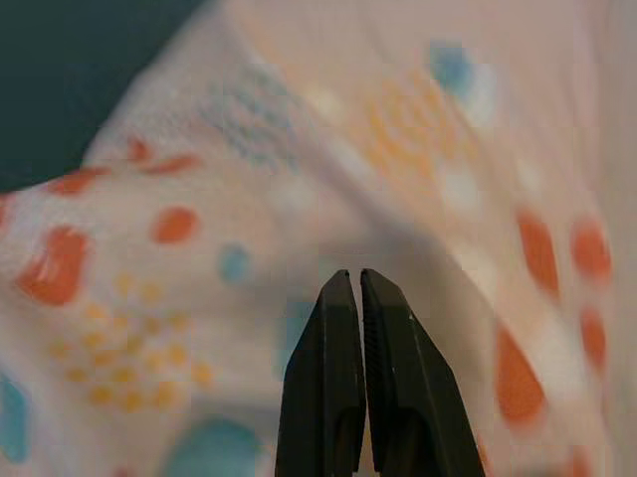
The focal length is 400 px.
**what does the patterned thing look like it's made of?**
Soft fabric

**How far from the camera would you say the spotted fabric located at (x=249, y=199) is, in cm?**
13.2

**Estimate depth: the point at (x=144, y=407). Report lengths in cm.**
11.6

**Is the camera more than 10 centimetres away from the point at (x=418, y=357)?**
No

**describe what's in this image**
A dark two-fingered gripper is in front of a blurry, pale pinkish cloth with orange, yellow and blue spots, with a dark area in the top left corner.

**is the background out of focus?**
Yes, the background is blurry.

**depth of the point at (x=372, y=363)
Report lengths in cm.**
8.3

